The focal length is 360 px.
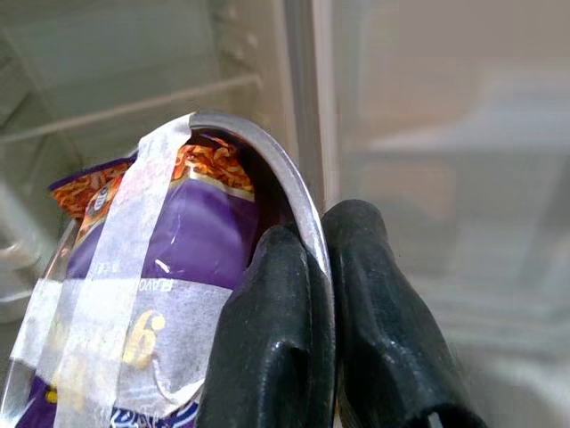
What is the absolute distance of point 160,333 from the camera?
98mm

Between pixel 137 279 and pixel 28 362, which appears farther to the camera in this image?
pixel 28 362

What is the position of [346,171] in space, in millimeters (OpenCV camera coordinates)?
(76, -45, 426)

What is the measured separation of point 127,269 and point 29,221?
44.9 cm

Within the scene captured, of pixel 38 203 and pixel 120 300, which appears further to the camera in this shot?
pixel 38 203

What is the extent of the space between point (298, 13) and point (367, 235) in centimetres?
40.6

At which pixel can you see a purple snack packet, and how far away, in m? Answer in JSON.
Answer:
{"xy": [178, 259], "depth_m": 0.106}

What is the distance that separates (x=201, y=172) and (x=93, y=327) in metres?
0.060

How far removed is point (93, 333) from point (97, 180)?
0.228ft

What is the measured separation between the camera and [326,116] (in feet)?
1.396

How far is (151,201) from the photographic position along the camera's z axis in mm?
122

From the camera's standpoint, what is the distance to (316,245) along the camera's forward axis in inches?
3.08

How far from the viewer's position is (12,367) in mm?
140

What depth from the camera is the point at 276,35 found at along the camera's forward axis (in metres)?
0.462

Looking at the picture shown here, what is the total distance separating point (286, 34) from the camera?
17.34 inches

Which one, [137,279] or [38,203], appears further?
[38,203]

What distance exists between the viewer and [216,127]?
129mm

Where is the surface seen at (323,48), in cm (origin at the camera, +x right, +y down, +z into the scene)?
(4.5, -17.5, 38.6)
